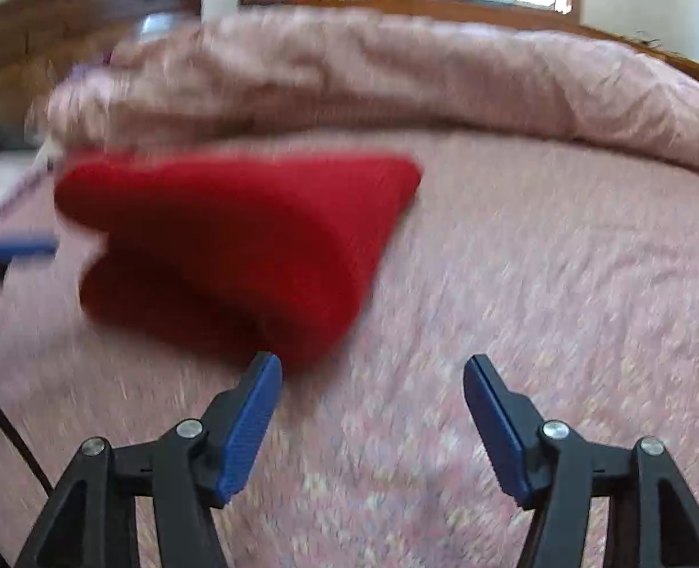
Operator: Where along the depth axis is pixel (617,205), counting from the camera? Measure in inches.
Robot: 13.3 in
Operator: Tell me how far into the scene pixel (393,283) sits, measured from the camera. Measure in inches.
Robot: 10.5 in
Operator: Which sits in front relative to the camera, pixel (402,532) or pixel (137,392)?
Robot: pixel (402,532)
Operator: quick check: pixel (349,19) or pixel (170,442) closer to cam?
Robot: pixel (170,442)
Operator: Not the pixel distance, the real one: how far is pixel (617,205) from pixel (393,283)? Measure in inches.
Robot: 12.8 in
Operator: please estimate depth for pixel (146,437)
Measure in inches.
Robot: 6.9 in
Operator: In three-dimensional space, how far apart are pixel (170,442) and pixel (146,437)? Measure in inches.
Robot: 5.6 in
